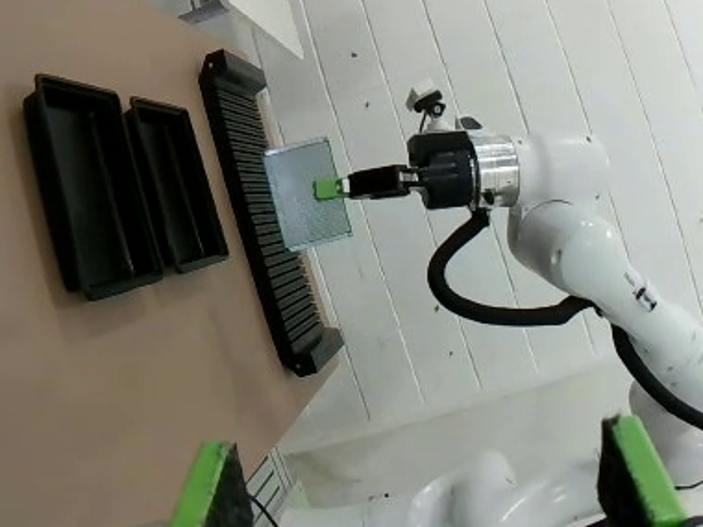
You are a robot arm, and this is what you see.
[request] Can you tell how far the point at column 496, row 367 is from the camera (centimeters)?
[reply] 204.7 centimeters.
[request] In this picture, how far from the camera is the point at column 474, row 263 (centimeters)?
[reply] 204.1 centimeters.
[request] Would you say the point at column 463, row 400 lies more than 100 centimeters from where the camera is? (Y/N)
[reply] Y.
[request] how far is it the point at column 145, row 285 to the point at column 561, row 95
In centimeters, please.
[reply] 167.2 centimeters.
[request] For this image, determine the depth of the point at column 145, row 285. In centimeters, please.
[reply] 58.8 centimeters.
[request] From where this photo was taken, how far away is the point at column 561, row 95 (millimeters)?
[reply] 1938 millimeters.
